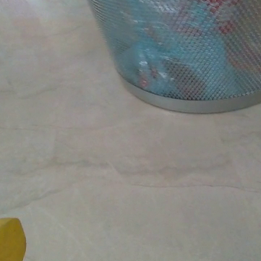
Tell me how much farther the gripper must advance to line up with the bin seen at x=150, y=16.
Still 12.8 centimetres.
